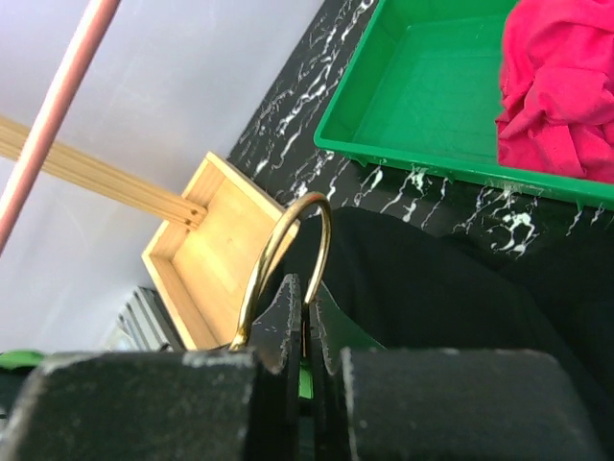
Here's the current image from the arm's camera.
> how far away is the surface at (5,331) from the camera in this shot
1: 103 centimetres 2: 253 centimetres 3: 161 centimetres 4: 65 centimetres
4
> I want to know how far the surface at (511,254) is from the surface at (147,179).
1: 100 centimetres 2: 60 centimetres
2
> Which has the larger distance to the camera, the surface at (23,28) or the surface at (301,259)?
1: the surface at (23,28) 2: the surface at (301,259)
1
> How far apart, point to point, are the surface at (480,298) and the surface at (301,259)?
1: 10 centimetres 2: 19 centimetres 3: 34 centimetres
2
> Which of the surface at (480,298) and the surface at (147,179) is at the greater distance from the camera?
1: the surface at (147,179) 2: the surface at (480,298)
1
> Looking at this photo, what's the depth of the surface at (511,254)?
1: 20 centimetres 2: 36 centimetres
2
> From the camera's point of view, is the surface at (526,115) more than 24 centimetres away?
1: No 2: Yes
2
